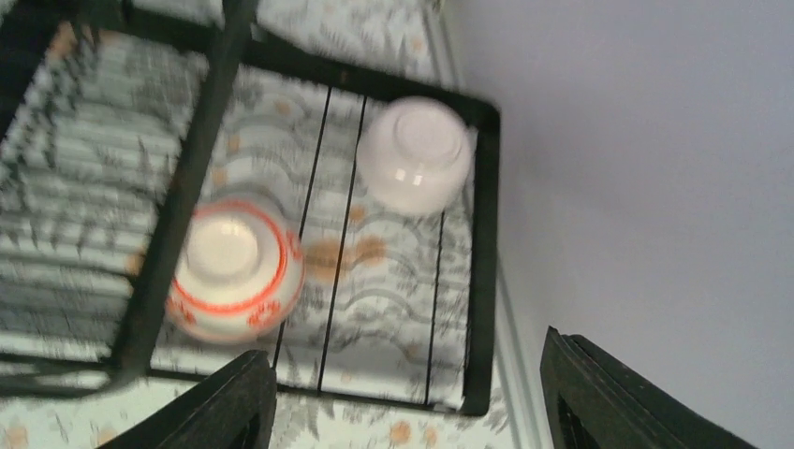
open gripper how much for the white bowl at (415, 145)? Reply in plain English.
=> In reality, the white bowl at (415, 145) is 10.6 cm wide.
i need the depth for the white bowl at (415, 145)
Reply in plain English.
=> From the viewpoint of this photo, the white bowl at (415, 145) is 34.4 cm away.
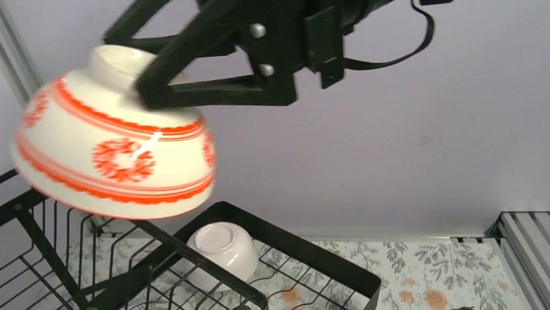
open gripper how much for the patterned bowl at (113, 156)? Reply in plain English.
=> In reality, the patterned bowl at (113, 156) is 6.9 cm wide.
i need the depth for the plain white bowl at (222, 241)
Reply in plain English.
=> From the viewpoint of this photo, the plain white bowl at (222, 241) is 50.6 cm away.
